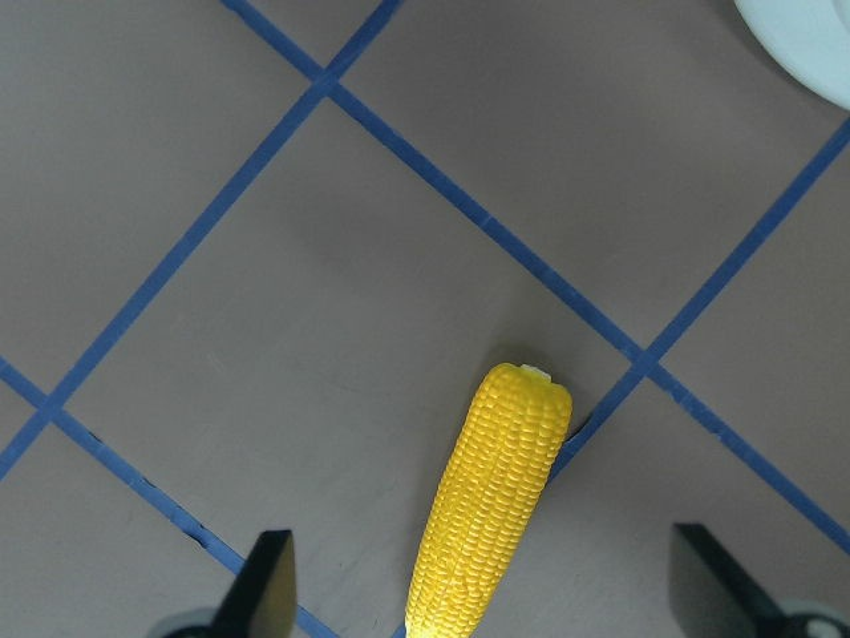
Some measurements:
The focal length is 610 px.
Operator: my fingertips and the corn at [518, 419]: how far apart?
A: 217 mm
B: 66 mm
C: 146 mm
D: 98 mm
Robot: C
